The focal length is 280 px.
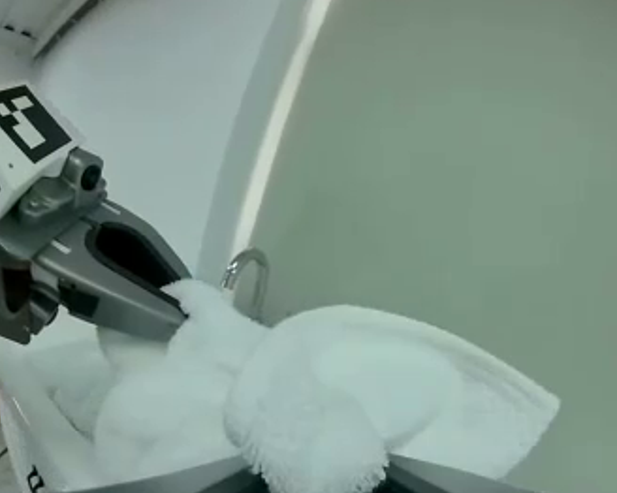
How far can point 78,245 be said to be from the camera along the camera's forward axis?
16.0 centimetres

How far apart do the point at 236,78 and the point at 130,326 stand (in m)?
0.858

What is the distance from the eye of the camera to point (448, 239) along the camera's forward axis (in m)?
0.661

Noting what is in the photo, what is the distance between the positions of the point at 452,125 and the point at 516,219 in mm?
295

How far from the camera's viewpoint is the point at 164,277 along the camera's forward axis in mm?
212

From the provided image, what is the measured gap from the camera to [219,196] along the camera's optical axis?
79.0cm

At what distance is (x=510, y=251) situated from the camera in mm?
598

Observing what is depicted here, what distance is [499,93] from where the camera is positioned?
65.1cm

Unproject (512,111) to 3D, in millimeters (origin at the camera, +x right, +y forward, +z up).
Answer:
(518, 632, 382)

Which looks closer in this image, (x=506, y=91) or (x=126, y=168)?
(x=506, y=91)

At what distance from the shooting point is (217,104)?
82.2 centimetres

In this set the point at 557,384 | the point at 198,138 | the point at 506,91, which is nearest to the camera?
the point at 557,384

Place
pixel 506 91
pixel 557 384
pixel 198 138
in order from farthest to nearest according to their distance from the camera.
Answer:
pixel 198 138 > pixel 506 91 > pixel 557 384

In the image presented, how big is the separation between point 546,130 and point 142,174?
121.8 centimetres

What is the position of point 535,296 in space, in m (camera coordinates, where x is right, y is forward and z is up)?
(0.550, 0.558, -0.097)

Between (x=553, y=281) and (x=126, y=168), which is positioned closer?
(x=553, y=281)

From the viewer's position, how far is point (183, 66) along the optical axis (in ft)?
3.071

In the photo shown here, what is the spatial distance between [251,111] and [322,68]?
0.277 meters

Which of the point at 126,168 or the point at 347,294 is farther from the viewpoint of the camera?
the point at 126,168

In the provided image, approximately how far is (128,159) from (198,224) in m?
0.499

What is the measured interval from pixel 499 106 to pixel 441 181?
0.274m

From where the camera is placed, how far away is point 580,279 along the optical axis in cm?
51.7

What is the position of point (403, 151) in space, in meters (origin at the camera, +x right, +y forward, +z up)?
(0.246, 0.735, 0.259)
